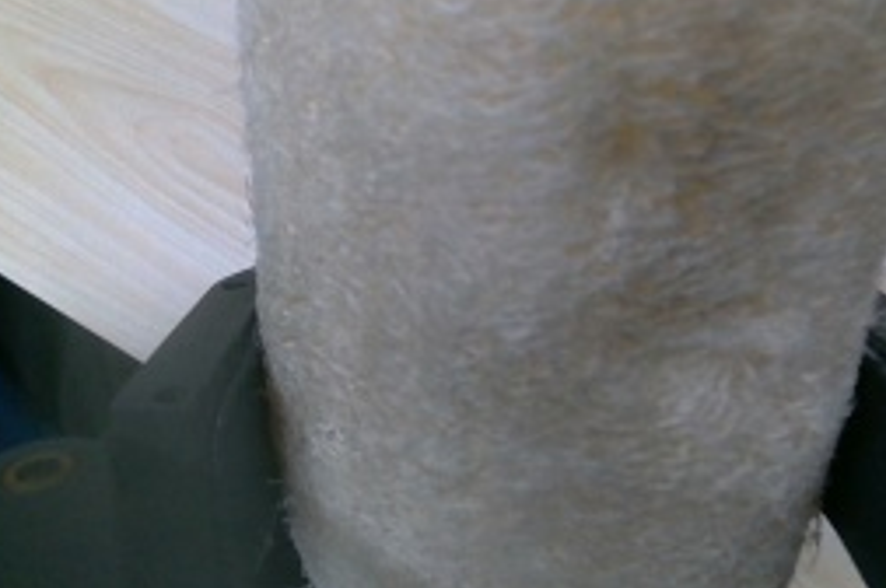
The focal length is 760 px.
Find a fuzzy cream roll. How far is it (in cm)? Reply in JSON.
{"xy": [597, 47], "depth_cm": 4.9}
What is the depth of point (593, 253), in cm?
5.5
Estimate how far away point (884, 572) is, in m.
0.08
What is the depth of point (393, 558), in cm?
7.3
